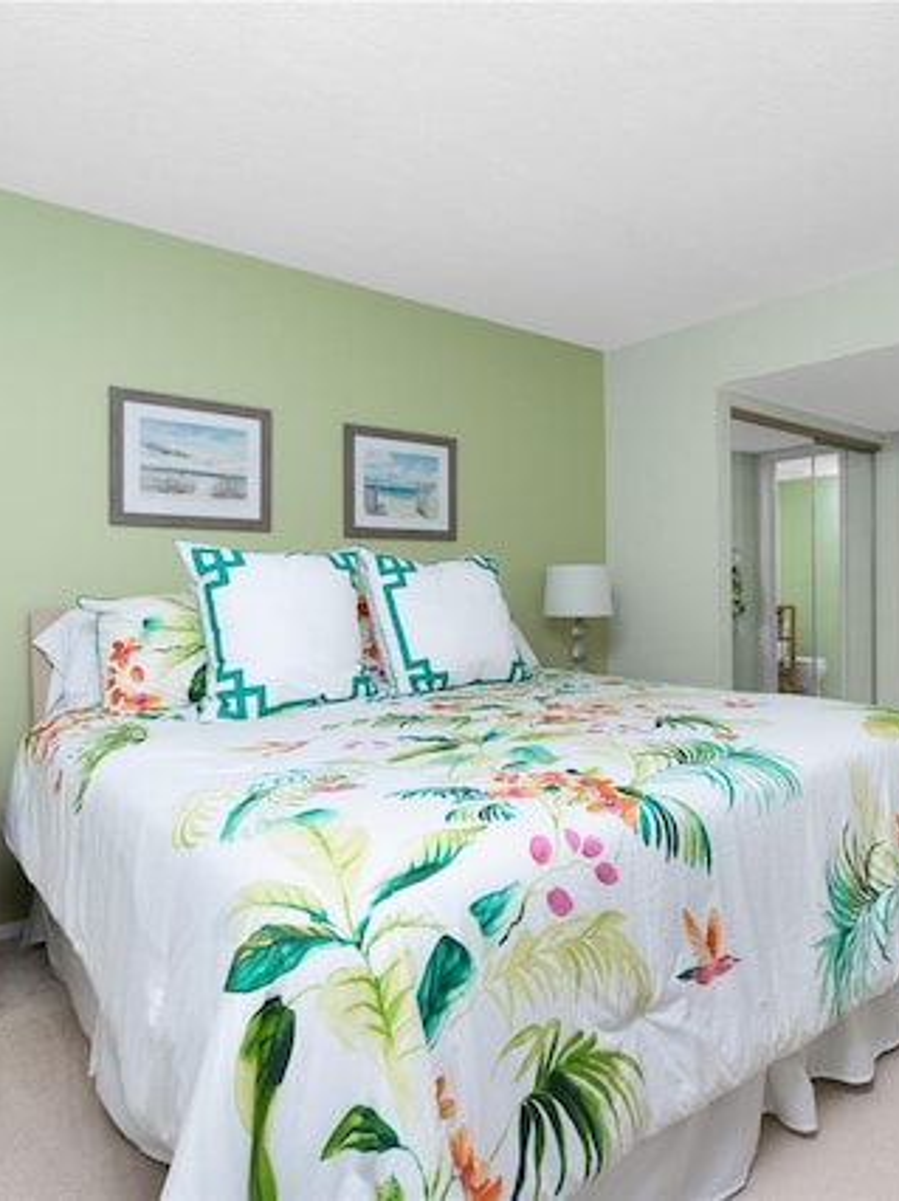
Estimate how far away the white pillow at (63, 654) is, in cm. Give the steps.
Edges: (69, 608), (84, 709)
Actual size ≈ 32.5 cm
Size in the image = √((84 - 69)² + (709 - 608)²) = 102 px
Focal length ≈ 800 px
Depth = focal length · actual size / size in the image = 800 · 32.5 / 102 = 254.9 cm
